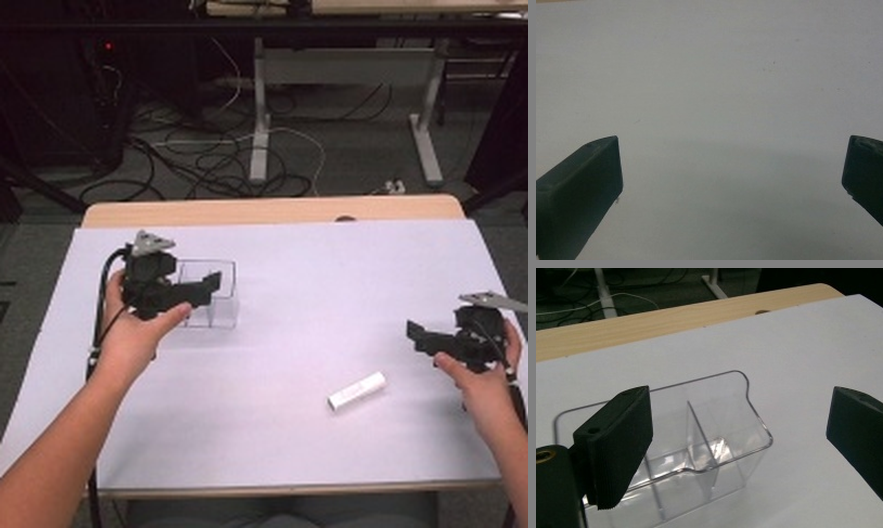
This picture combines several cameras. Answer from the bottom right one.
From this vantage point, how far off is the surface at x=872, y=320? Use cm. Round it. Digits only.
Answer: 44
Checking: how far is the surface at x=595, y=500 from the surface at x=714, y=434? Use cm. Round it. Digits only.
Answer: 16
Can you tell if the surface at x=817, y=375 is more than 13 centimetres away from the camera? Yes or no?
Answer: yes
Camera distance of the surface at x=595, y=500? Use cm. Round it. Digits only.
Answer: 7
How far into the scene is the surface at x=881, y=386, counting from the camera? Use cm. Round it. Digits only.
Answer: 33
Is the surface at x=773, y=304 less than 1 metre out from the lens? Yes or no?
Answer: yes
